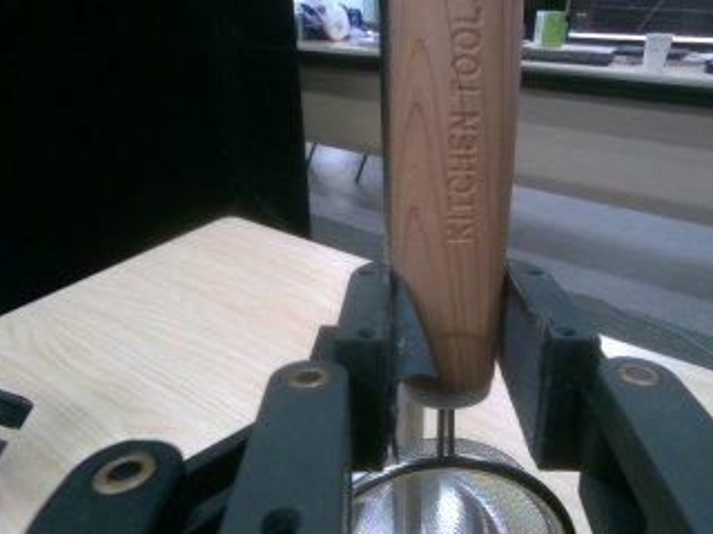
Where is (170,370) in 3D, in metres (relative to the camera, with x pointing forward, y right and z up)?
(0.504, -0.184, -0.104)

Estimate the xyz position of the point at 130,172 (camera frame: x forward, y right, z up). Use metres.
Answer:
(1.153, -0.510, 0.216)

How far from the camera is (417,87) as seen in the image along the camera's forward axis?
0.079 metres

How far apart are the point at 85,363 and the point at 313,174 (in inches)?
74.12

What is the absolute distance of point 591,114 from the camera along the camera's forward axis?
1190 mm

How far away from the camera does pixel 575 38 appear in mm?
1486

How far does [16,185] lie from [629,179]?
1.394 meters

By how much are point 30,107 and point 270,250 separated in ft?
2.125

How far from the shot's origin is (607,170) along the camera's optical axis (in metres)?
1.229

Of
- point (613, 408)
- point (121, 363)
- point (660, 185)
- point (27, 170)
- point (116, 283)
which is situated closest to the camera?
point (613, 408)

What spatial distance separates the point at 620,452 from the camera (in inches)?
2.28

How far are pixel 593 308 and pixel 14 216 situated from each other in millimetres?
1395

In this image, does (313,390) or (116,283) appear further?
(116,283)

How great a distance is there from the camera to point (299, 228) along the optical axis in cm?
150.6

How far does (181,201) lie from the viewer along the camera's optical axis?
1.253m

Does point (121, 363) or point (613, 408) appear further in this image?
point (121, 363)

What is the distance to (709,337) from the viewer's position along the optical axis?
1.175 meters

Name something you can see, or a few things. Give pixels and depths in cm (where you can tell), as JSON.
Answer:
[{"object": "handle", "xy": [451, 167], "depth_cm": 8.3}, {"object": "mesh bowl", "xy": [455, 499]}]
